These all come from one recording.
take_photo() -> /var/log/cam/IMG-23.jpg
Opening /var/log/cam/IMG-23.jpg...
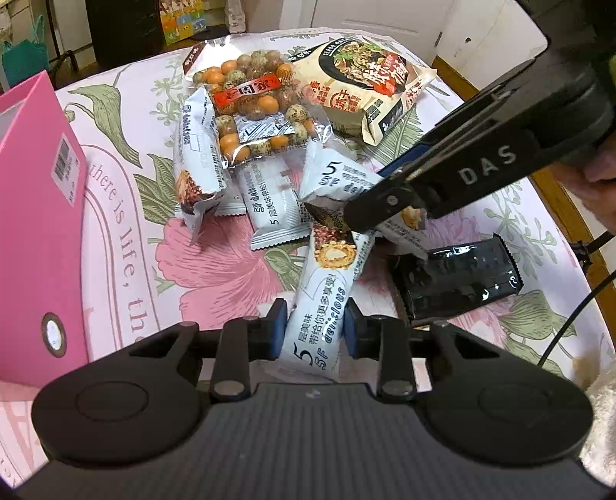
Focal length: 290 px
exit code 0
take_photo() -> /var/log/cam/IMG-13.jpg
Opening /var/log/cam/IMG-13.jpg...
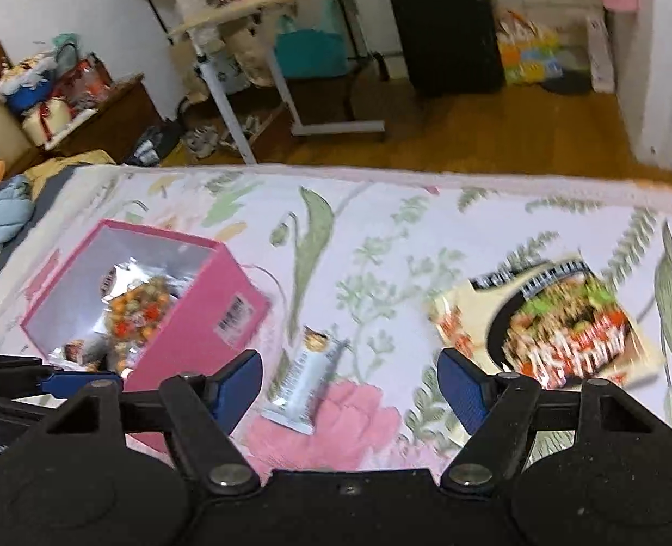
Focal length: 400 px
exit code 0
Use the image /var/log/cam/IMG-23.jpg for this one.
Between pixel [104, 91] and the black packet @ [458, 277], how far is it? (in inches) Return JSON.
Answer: {"answer_in": 17.1}
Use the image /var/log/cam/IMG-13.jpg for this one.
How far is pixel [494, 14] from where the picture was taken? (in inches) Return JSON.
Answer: {"answer_in": 50.9}
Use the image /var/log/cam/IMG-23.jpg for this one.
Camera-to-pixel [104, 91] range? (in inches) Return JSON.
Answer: {"answer_in": 10.1}
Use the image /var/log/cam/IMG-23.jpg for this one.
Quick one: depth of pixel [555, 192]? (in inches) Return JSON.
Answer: {"answer_in": 39.6}
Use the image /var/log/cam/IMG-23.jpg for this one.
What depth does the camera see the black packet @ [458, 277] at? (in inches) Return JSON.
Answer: {"answer_in": 7.3}
